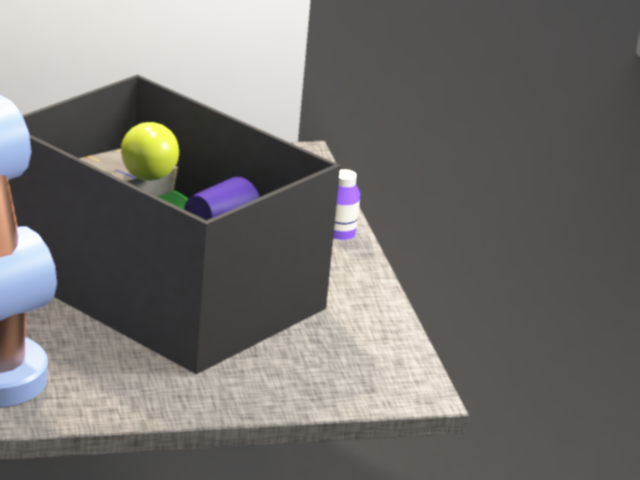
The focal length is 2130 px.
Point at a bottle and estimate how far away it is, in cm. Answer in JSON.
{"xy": [346, 206], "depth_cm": 309.3}
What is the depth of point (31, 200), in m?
2.866
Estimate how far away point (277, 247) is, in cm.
279.0
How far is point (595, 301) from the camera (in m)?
4.376
